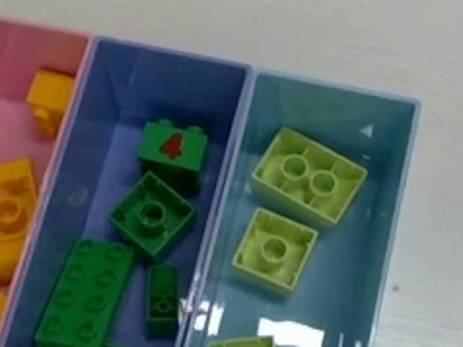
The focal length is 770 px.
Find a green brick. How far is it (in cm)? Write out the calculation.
Position in the image: (80, 310)
Edges: (54, 287), (116, 310)
Size in pixels = sqrt((116 - 54)**2 + (310 - 287)**2) = 66 px
True size ~ 3.2 cm
Depth = focal length * true size / size in pixels = 770 * 3.2 / 66 = 37.3 cm
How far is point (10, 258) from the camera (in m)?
0.38
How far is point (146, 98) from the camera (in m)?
0.39
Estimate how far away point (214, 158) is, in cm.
40.5
